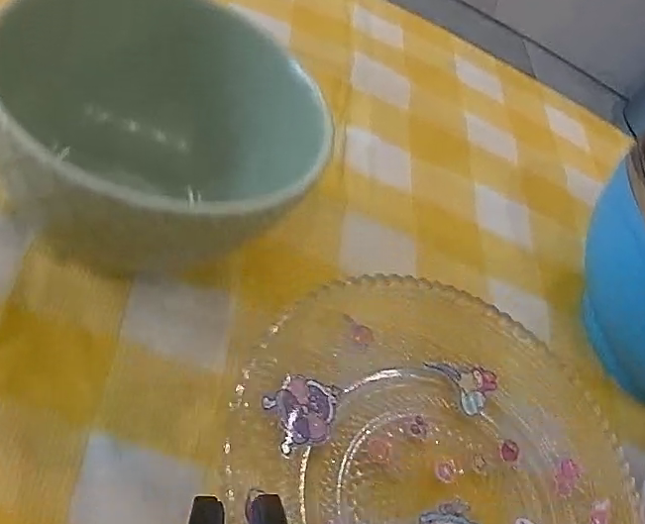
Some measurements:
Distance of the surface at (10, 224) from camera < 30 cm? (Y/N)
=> Y.
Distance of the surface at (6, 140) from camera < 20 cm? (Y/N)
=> Y.
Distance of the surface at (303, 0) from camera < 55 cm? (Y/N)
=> Y.
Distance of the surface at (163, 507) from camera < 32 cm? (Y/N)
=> Y.
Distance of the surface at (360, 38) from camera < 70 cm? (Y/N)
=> Y.
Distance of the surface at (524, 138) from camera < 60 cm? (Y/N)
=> Y.
